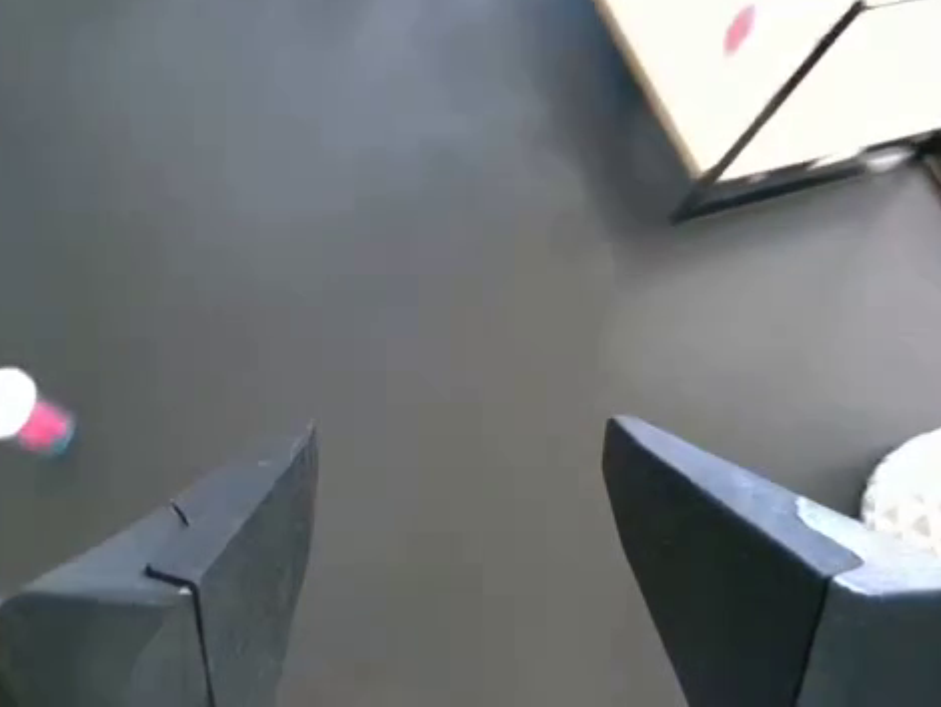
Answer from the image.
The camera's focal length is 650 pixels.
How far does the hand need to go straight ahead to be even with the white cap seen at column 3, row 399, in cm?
18.2 centimeters

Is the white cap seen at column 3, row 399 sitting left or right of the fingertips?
Left

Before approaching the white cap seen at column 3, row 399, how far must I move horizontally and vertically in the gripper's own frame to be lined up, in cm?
Left by 20.7 centimeters, then down by 7.5 centimeters

